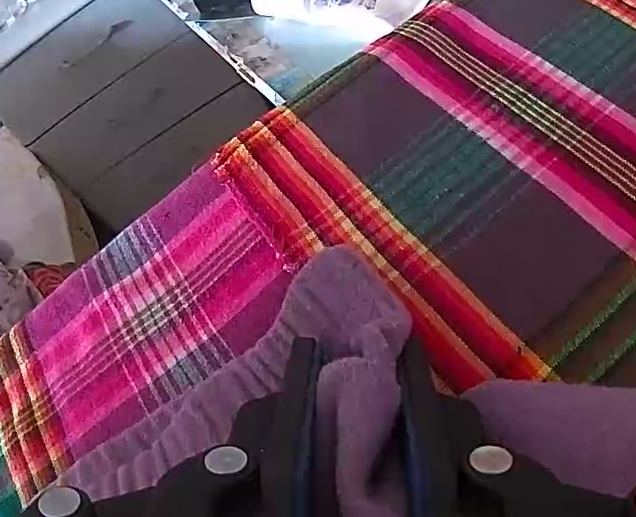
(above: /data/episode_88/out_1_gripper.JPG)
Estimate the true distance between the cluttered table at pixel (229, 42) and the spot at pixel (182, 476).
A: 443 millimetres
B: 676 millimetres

A

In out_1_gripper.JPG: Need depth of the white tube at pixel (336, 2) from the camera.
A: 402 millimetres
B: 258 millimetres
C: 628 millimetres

A

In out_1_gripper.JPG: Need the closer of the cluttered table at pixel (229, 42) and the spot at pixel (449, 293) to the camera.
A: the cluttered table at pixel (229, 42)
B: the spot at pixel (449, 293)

B

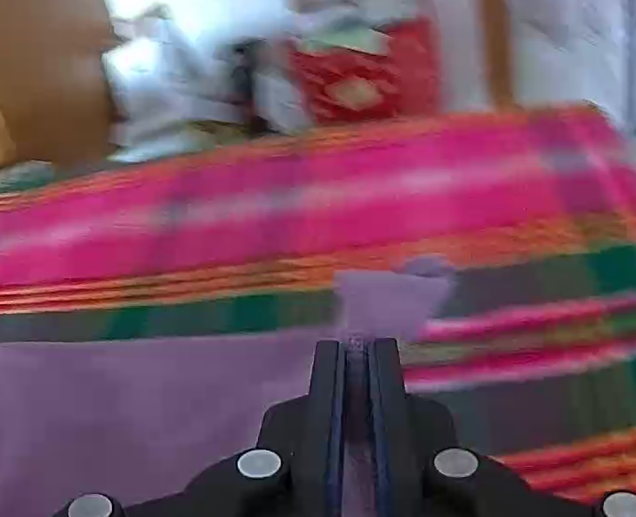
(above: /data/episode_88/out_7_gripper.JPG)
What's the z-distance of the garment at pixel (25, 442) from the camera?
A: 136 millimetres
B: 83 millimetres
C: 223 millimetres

C

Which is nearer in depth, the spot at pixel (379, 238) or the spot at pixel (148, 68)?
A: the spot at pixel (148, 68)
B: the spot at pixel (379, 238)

B

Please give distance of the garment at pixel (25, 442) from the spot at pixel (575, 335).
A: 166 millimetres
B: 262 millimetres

B

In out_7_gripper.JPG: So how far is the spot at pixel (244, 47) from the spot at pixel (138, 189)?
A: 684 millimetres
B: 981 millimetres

B

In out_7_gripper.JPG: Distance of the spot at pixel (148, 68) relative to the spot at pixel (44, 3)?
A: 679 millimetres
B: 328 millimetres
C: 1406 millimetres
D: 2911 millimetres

B

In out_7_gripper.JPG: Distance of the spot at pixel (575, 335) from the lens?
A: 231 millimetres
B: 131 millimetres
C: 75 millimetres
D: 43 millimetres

A

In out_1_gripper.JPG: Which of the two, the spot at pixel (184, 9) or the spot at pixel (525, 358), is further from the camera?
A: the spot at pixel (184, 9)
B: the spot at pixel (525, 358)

A

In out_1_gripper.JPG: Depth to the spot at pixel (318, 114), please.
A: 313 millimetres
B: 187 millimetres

B

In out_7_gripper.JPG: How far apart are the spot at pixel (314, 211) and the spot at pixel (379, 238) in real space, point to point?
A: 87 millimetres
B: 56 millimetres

B

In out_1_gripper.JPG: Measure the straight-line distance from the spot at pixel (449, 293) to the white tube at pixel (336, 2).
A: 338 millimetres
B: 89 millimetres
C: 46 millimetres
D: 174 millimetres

A

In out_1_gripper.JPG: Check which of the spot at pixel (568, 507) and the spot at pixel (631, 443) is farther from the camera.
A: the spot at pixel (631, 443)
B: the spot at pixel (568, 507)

A

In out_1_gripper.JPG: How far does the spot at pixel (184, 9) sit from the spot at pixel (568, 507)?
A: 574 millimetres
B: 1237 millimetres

A

